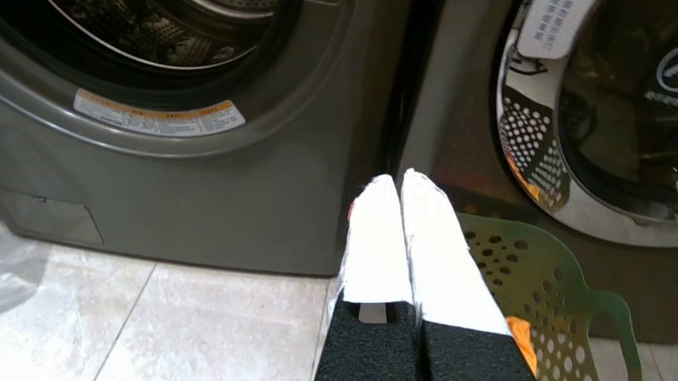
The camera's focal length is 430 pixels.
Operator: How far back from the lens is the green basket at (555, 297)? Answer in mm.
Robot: 596
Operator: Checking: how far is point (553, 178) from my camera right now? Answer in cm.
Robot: 56
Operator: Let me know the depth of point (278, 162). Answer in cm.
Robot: 65
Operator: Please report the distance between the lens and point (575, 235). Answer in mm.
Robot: 621
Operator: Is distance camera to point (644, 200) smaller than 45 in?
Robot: yes
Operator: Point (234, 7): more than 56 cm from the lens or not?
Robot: yes
